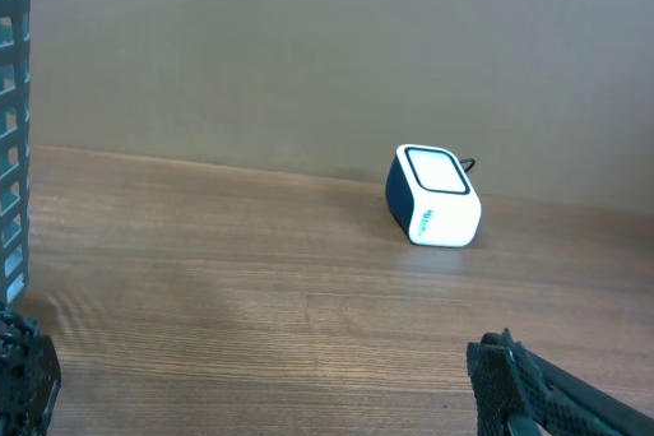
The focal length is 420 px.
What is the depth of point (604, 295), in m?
0.470
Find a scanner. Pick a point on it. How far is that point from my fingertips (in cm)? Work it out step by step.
Where the fingertips would meet: at (265, 357), depth ≈ 9.5 cm
Scanner: at (435, 194), depth ≈ 48.7 cm
Forward = object depth - fingertip depth = 48.7 - 9.5 = 39.2 cm
Right of the fingertips ≈ 19.6 cm
Down from the fingertips ≈ -5.3 cm
Total distance = √(forward² + right² + down²) = √(39.2² + 19.6² + (-5.3)²) = 44.1 cm
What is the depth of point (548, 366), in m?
0.075
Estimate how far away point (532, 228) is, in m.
0.592
